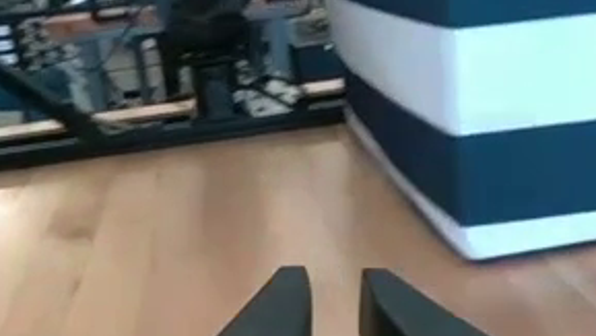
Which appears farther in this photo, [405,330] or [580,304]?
[580,304]

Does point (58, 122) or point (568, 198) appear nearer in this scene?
point (568, 198)

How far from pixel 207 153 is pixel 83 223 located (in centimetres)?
18.3

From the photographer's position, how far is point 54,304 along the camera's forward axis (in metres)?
0.462

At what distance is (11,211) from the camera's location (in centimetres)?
63.4

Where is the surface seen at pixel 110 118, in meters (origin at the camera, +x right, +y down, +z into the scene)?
(-0.228, -0.060, 0.805)

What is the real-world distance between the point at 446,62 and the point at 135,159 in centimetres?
43.5

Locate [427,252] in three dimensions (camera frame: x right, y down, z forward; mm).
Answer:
(90, 59, 469)

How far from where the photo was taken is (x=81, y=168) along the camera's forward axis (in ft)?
2.397

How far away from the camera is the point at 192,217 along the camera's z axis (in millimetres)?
575

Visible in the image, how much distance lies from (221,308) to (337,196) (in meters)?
0.187

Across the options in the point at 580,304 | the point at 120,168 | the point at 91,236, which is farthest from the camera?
the point at 120,168

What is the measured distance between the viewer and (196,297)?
1.466ft

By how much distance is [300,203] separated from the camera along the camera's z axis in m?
0.580

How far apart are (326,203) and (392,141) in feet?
0.258

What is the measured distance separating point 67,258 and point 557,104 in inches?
14.85

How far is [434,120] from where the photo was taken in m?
0.435

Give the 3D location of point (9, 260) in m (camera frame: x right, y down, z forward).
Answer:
(-0.236, 0.076, 0.533)

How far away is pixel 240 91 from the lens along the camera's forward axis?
765 millimetres

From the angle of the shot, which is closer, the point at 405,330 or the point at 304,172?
the point at 405,330

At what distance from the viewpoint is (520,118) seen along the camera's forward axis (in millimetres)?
409

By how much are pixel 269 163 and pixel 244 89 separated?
13.2cm

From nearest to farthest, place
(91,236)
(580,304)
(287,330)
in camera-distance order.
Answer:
(287,330), (580,304), (91,236)
